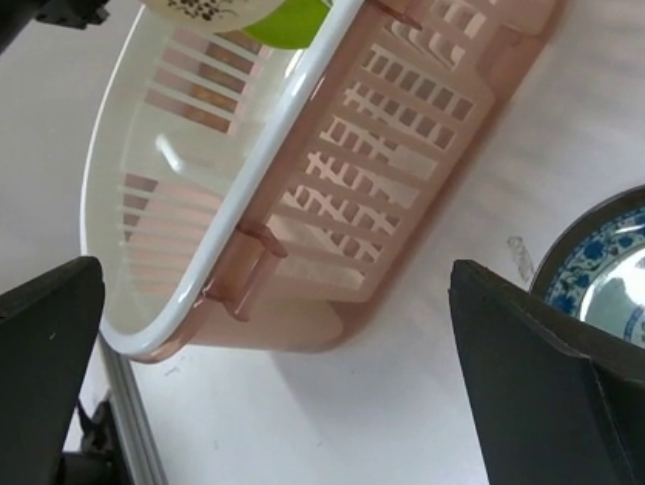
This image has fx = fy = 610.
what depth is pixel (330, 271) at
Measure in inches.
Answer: 15.5 in.
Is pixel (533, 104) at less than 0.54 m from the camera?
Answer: Yes.
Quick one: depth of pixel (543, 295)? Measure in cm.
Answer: 33.9 cm.
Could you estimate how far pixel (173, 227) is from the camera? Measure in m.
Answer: 0.547 m.
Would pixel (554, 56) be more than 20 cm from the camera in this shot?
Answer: Yes.
